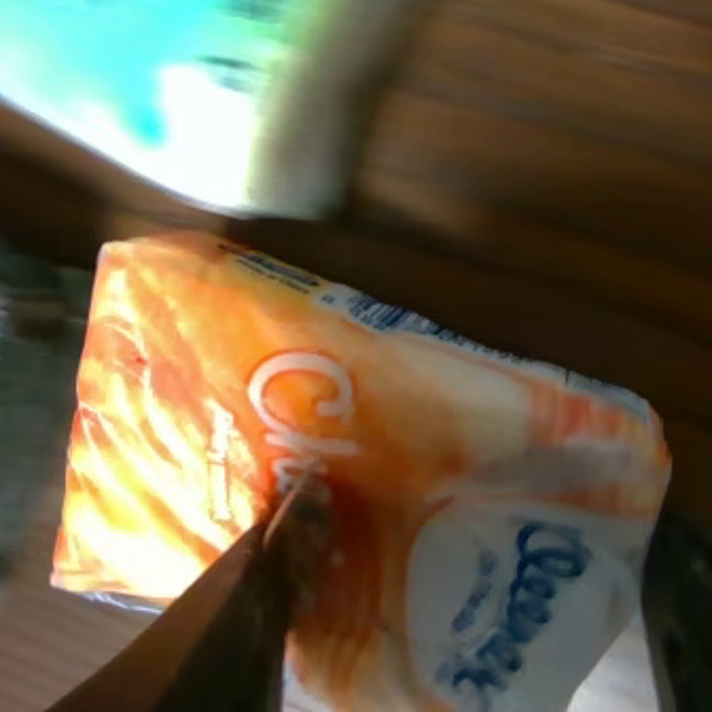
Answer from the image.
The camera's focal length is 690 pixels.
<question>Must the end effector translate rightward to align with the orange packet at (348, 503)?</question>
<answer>No</answer>
